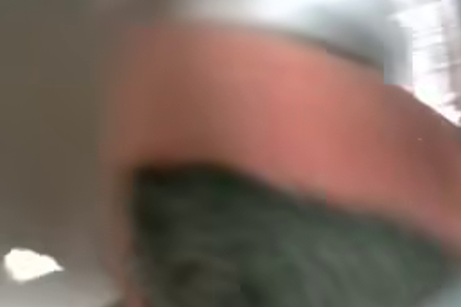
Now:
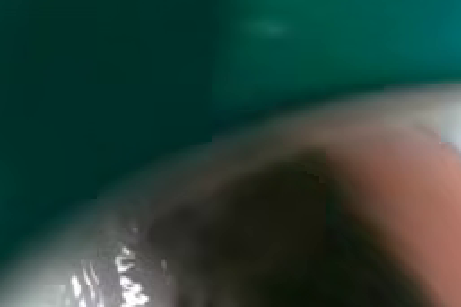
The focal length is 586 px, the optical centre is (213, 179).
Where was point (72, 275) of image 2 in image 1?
out of view
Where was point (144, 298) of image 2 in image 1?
out of view
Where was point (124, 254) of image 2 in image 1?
out of view
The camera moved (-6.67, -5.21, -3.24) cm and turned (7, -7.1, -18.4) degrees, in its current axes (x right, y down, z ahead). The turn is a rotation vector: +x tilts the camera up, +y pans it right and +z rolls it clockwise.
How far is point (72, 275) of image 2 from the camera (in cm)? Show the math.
Same point in image 1: out of view, so can't triangulate
Depth by eye ≈ 10.3 cm
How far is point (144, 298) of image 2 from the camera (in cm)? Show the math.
Same point in image 1: out of view, so can't triangulate
Depth by eye ≈ 10.4 cm
